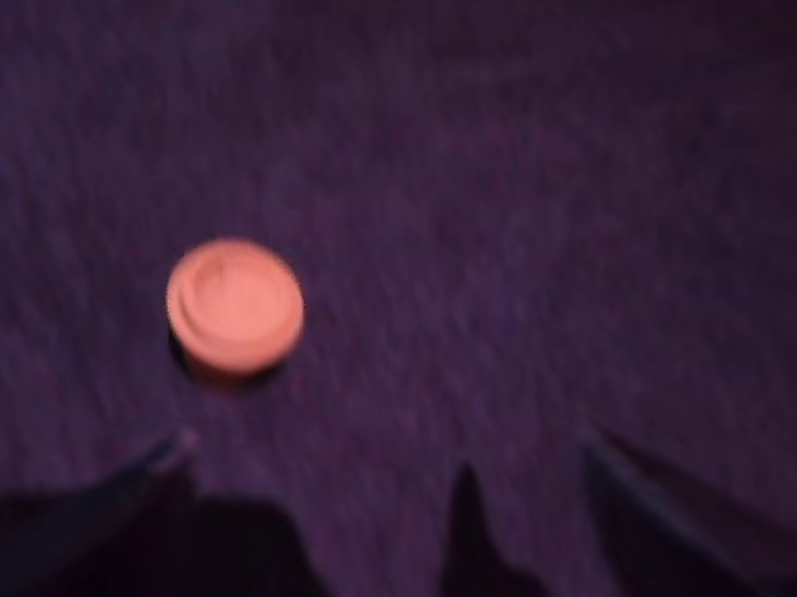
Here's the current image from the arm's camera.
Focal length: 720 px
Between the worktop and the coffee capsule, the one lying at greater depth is the worktop.
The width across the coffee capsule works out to 30 mm.
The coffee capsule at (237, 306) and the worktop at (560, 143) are 157 mm apart.
